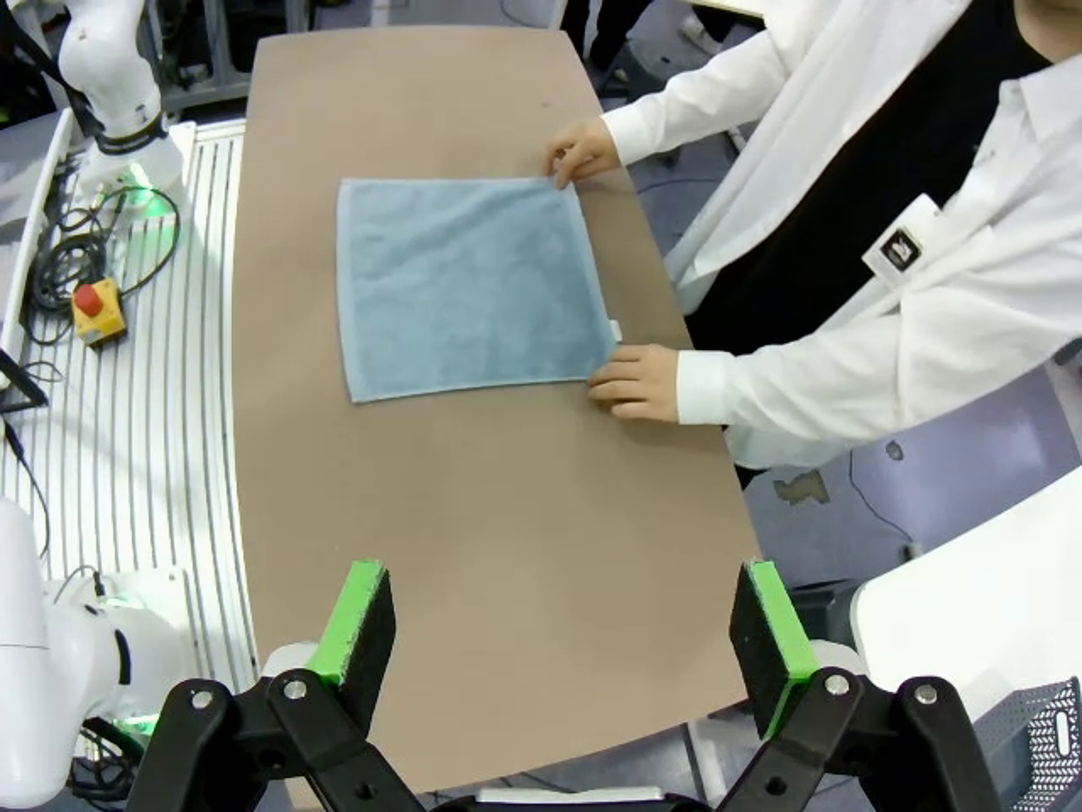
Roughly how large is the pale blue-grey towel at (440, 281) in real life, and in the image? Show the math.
Physical size ≈ 34.5 cm
Edges: (338, 292), (594, 266)
Size in pixels = √((594 - 338)² + (292 - 266)²) = 257 px
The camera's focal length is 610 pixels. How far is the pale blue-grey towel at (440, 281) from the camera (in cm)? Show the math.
Distance from the camera = focal length · physical size / size in pixels = 610 · 34.5 / 257 = 81.9 cm
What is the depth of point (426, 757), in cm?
55.4
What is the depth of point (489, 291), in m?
0.776
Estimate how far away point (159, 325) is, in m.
0.798
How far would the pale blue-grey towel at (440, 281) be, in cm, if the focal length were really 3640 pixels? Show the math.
Distance from the camera = focal length · physical size / size in pixels = 3640 · 34.5 / 257 = 488.6 cm
